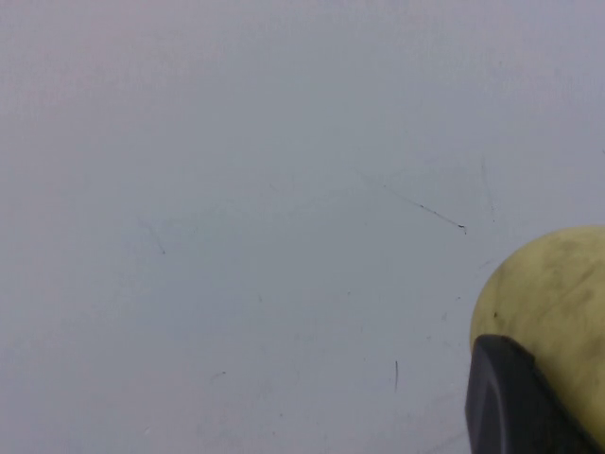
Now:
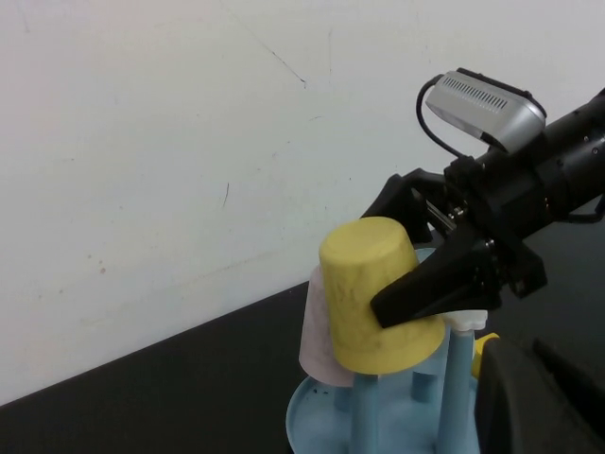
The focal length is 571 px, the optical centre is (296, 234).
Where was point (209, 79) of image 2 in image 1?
[347, 269]
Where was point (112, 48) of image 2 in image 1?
[241, 265]
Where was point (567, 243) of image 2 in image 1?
out of view
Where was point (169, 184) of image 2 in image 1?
[324, 394]
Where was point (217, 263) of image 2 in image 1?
out of view
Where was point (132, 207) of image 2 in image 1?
[287, 430]
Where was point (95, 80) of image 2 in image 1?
[229, 302]
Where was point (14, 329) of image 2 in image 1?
out of view
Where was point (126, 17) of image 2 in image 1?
[250, 230]
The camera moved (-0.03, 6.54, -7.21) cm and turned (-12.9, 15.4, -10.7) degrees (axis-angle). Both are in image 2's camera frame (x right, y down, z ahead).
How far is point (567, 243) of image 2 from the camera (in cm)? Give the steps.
In image 1: out of view, so can't triangulate
Estimated depth: about 81.3 cm
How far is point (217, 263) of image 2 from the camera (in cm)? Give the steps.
In image 1: out of view, so can't triangulate
Estimated depth: about 64.8 cm
